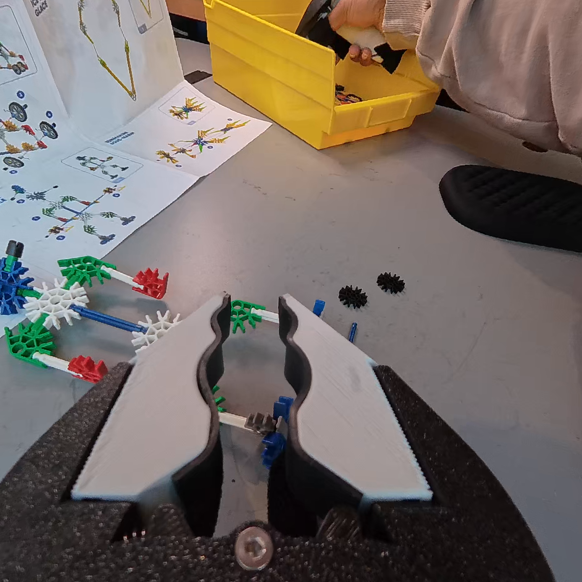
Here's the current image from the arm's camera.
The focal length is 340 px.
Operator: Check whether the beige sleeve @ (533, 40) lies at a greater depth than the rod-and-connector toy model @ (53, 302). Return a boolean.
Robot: true
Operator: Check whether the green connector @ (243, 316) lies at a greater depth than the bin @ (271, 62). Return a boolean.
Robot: false
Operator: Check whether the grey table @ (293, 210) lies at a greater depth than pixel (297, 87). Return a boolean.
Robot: false
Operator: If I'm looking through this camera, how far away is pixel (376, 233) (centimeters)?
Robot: 35.4 centimeters
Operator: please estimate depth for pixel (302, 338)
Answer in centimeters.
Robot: 10.7 centimeters
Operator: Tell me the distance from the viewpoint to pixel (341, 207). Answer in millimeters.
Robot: 381 millimeters
